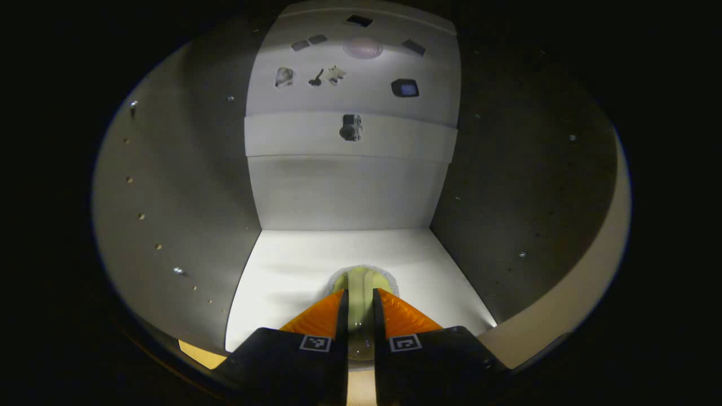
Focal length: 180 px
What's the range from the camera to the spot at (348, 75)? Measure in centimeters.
21.5 centimeters
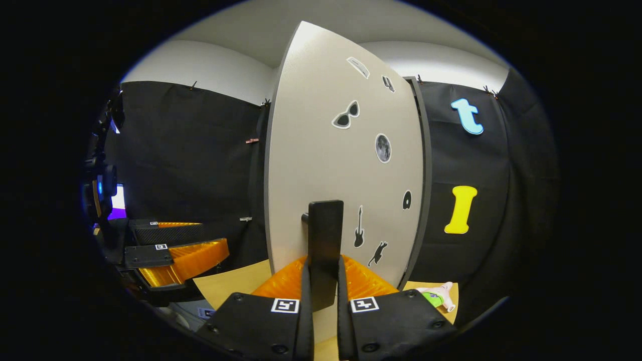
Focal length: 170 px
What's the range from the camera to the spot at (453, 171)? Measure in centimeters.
66.5 centimeters
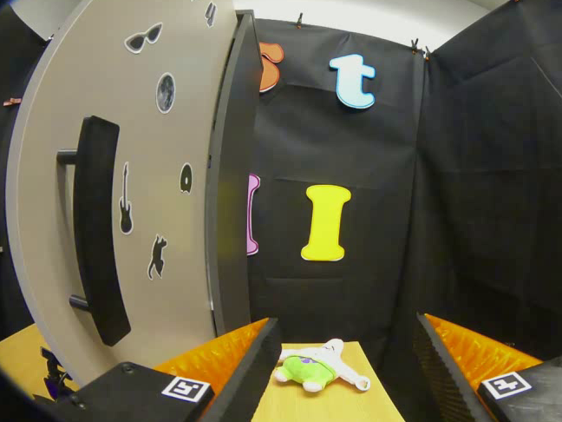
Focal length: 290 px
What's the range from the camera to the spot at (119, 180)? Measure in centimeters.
19.3 centimeters
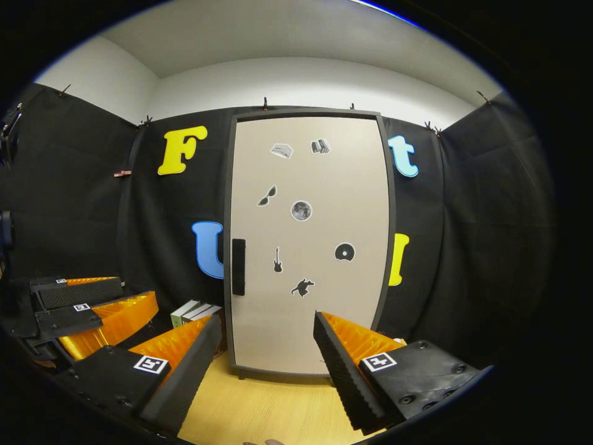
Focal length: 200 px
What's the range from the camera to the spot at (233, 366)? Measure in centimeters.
41.9 centimeters
